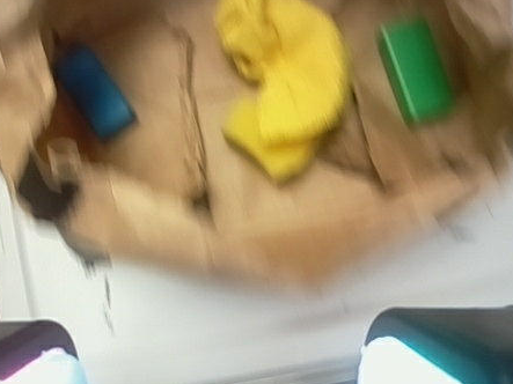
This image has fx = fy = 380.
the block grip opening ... 3.1 cm
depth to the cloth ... 24.3 cm
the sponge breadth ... 3.3 cm
